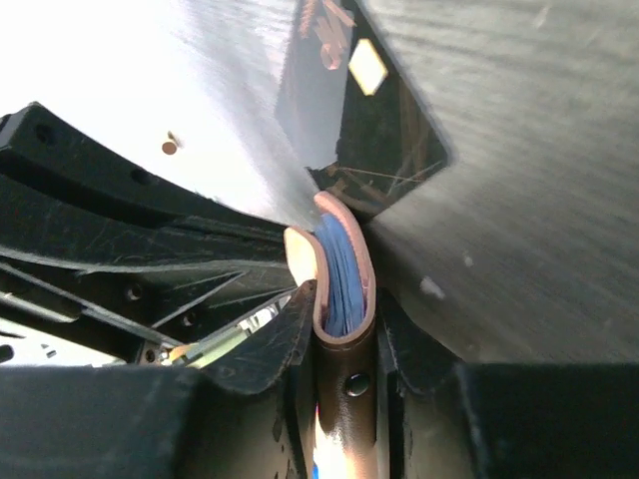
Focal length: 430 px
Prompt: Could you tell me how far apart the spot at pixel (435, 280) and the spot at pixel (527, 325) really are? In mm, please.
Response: ~32 mm

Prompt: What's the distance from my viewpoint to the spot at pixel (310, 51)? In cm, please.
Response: It's about 11.7 cm away.

